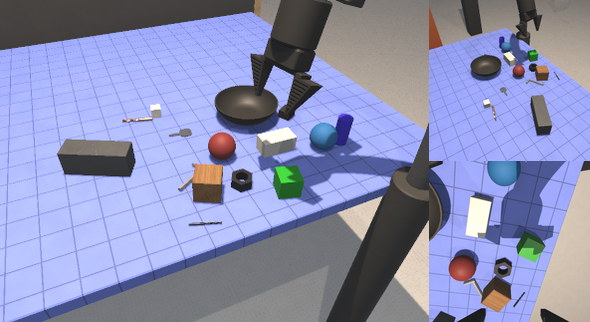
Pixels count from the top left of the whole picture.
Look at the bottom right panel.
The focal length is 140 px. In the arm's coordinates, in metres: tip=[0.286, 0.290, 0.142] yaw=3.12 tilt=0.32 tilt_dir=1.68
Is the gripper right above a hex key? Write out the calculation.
Hex key: at (475, 285)
Going straight down, the gripper lands at: (508, 250)
Offset right in the image ≈ -0.083 m
Offset up in the image ≈ -0.093 m
Image right, in the arm's axes = (cos(yaw), sin(yaw)) = (cos(3.12), sin(3.12)) = (-1.000, 0.022)
Image up, in the arm's axes = (-sin(yaw), cos(yaw)) = (-0.022, -1.000)
Move = offset right × image right + offset up × image up = -0.083 × (-1.000, 0.022) + (-0.093) × (-0.022, -1.000) = (0.085, 0.091) m
New position = tip + move = (0.286, 0.290) + (0.085, 0.091) = (0.371, 0.381) m
Length of the move = √(0.085² + 0.091²) = 0.125 m
Lined up (within 0.02 m)? 0.125 ≥ 0.02, so no
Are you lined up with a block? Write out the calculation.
Block: at (530, 247)
Going straight down, the gripper lands at: (508, 250)
Offset right in the image ≈ 0.042 m
Offset up in the image ≈ 0.028 m
Image right, in the arm's axes = (cos(yaw), sin(yaw)) = (cos(3.12), sin(3.12)) = (-1.000, 0.022)
Image up, in the arm's axes = (-sin(yaw), cos(yaw)) = (-0.022, -1.000)
Move = offset right × image right + offset up × image up = 0.042 × (-1.000, 0.022) + 0.028 × (-0.022, -1.000) = (-0.043, -0.027) m
New position = tip + move = (0.286, 0.290) + (-0.043, -0.027) = (0.243, 0.263) m
Length of the move = √((-0.043)² + (-0.027)²) = 0.051 m
Lined up (within 0.02 m)? 0.051 ≥ 0.02, so no
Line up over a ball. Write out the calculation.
Ball: at (462, 268)
Going straight down, the gripper lands at: (508, 250)
Offset right in the image ≈ -0.094 m
Offset up in the image ≈ -0.014 m
Image right, in the arm's axes = (cos(yaw), sin(yaw)) = (cos(3.12), sin(3.12)) = (-1.000, 0.022)
Image up, in the arm's axes = (-sin(yaw), cos(yaw)) = (-0.022, -1.000)
Move = offset right × image right + offset up × image up = -0.094 × (-1.000, 0.022) + (-0.014) × (-0.022, -1.000) = (0.094, 0.012) m
New position = tip + move = (0.286, 0.290) + (0.094, 0.012) = (0.380, 0.302) m
Length of the move = √(0.094² + 0.012²) = 0.095 m
Already lined up (within 0.02 m)? 0.095 ≥ 0.02, so no
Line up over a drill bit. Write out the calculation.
Drill bit: at (518, 299)
Going straight down, the gripper lands at: (508, 250)
Offset right in the image ≈ 0.031 m
Offset up in the image ≈ -0.149 m
Image right, in the arm's axes = (cos(yaw), sin(yaw)) = (cos(3.12), sin(3.12)) = (-1.000, 0.022)
Image up, in the arm's axes = (-sin(yaw), cos(yaw)) = (-0.022, -1.000)
Move = offset right × image right + offset up × image up = 0.031 × (-1.000, 0.022) + (-0.149) × (-0.022, -1.000) = (-0.028, 0.150) m
New position = tip + move = (0.286, 0.290) + (-0.028, 0.150) = (0.258, 0.440) m
Length of the move = √((-0.028)² + 0.150²) = 0.153 m
Already lined up (within 0.02 m)? 0.153 ≥ 0.02, so no
